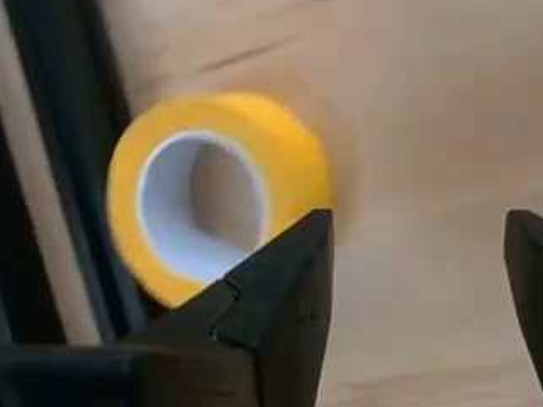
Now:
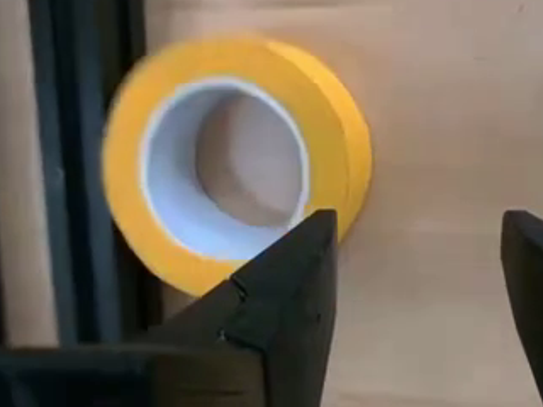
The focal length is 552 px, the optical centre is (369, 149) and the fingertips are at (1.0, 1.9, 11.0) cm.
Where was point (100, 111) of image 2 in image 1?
[102, 178]
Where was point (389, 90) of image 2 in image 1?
[333, 108]
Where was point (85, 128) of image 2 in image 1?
[94, 195]
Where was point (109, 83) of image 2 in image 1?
[104, 155]
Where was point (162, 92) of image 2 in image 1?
[142, 153]
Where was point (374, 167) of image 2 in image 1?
[333, 178]
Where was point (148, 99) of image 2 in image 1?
[133, 161]
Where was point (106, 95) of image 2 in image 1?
[103, 165]
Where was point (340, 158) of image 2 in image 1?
[293, 176]
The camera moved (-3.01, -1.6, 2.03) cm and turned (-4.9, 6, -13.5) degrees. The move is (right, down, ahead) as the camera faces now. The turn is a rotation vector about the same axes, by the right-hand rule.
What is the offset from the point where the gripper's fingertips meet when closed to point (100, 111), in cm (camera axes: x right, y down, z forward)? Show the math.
In image 1: (102, 178)
Lens distortion: small
With the camera's turn undone = (102, 178) rotated by (4.9, -6, 13.5) degrees = (32, 57)
Parallax in x = 32 - 100 = -68 px
Pixels from centre = 32 - 369 = -337 px
Depth = (focal length * move right - pixels from centre * move ahead) / parallax = (552 * (-3.01) - (-337) * 2.03) / (-68) = (-1661.52 - (-684.11)) / (-68) = -977.41 / (-68) = 14.4 cm
Right of the camera = (x - centre x) * depth / focal length = (100 - 369) * 14.4 / 552 = -7.0 cm
Down from the camera = (y - centre y) * depth / focal length = (111 - 149) * 14.4 / 552 = -1.0 cm
Offset = (right, down, depth) - fingertips = (-7.0, -1.0, 14.4) - (1.0, 1.9, 11.0) = (-8.0, -2.9, 3.4) cm
Would the fingertips close on that exact spot? no
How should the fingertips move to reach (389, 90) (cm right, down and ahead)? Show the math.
In image 1: (333, 108)
Lens distortion: small
With the camera's turn undone = (333, 108) rotated by (4.9, -6, 13.5) degrees = (291, 45)
Parallax in x = 291 - 389 = -98 px
Pixels from centre = 291 - 369 = -78 px
Depth = (focal length * move right - pixels from centre * move ahead) / parallax = (552 * (-3.01) - (-78) * 2.03) / (-98) = (-1661.52 - (-158.34)) / (-98) = -1503.18 / (-98) = 15.3 cm
Right of the camera = (x - centre x) * depth / focal length = (389 - 369) * 15.3 / 552 = 0.6 cm
Down from the camera = (y - centre y) * depth / focal length = (90 - 149) * 15.3 / 552 = -1.6 cm
Offset = (right, down, depth) - fingertips = (0.6, -1.6, 15.3) - (1.0, 1.9, 11.0) = (-0.4, -3.5, 4.3) cm
Would the fingertips close on that exact spot? no
